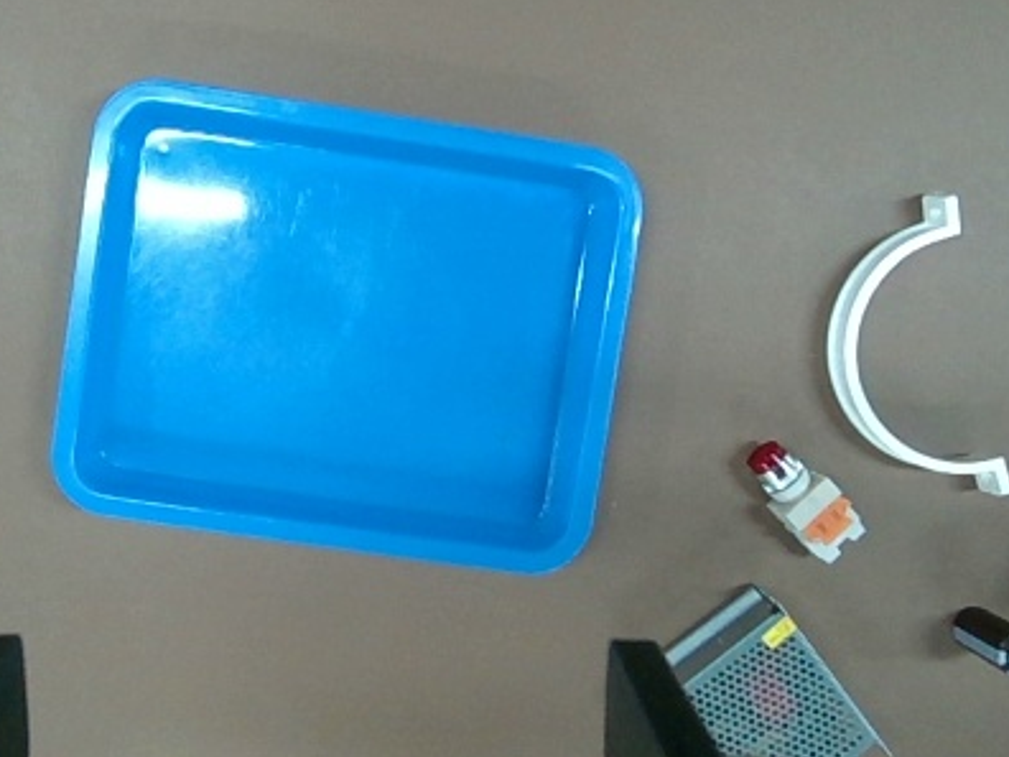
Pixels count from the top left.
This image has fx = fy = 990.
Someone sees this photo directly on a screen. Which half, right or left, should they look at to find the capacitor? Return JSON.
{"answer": "right"}
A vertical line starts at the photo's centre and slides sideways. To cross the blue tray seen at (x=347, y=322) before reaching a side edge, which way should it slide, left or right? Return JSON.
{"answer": "left"}
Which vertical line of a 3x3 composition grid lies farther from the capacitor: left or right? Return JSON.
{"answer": "left"}
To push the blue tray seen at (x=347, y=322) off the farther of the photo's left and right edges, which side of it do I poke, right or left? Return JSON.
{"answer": "left"}
